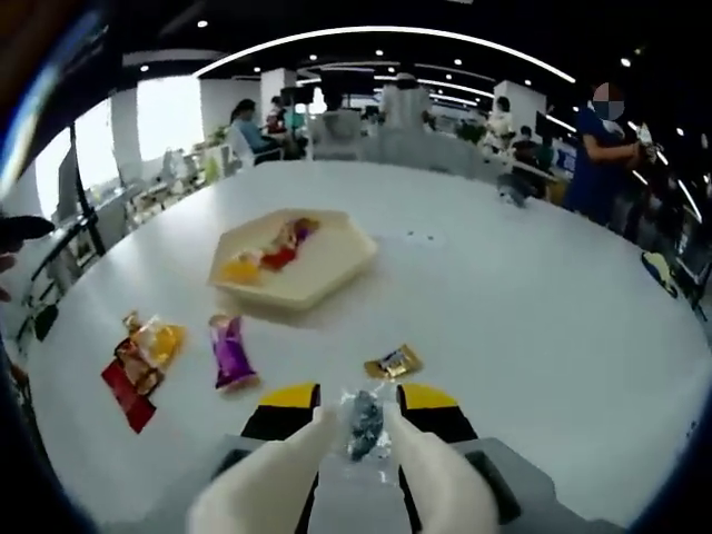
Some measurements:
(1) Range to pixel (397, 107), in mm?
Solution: It's about 1635 millimetres away.
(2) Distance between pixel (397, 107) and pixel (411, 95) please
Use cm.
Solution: Approximately 16.9 centimetres.
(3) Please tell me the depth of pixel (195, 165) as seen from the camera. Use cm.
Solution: About 309.6 centimetres from the camera.
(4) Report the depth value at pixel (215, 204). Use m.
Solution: The camera is 0.496 metres from pixel (215, 204).
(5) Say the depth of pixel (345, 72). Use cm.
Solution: Roughly 189.0 centimetres from the viewpoint.
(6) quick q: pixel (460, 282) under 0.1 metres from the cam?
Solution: nope
